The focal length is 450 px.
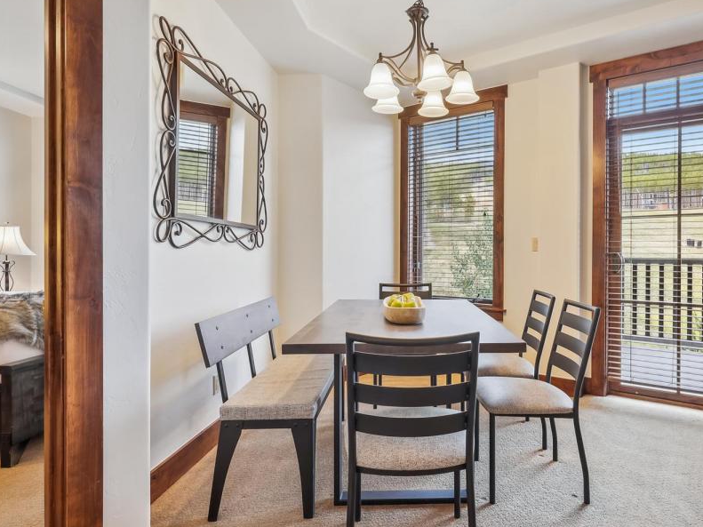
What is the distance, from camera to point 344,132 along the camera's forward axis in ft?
13.0

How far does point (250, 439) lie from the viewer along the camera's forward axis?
2.80 metres

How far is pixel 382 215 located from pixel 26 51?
8.80ft

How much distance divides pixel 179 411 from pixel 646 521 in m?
2.23

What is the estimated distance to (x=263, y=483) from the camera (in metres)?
2.25

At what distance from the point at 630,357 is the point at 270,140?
3.26m

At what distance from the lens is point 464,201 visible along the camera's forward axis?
411 cm

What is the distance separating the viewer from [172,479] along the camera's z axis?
92.1 inches

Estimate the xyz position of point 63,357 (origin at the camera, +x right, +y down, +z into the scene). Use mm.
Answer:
(-807, 273, 1425)

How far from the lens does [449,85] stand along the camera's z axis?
218 cm

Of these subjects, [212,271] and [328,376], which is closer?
[328,376]

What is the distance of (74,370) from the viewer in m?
1.44

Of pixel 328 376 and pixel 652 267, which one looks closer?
pixel 328 376

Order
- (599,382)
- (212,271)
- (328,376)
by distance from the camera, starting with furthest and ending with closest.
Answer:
1. (599,382)
2. (212,271)
3. (328,376)

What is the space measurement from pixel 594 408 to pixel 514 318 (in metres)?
1.00

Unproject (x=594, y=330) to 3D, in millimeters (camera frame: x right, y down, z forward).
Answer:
(1103, 303, 1908)

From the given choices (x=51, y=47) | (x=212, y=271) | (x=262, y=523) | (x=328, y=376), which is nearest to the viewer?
(x=51, y=47)

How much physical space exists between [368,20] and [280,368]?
2.35m

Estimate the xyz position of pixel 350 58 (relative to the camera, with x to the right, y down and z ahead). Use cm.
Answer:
(2, -155, 350)

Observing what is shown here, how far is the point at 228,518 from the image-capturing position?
1.98 meters

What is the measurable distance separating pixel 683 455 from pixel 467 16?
3019 millimetres

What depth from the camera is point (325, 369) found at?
2.43 m

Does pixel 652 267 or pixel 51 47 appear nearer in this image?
pixel 51 47
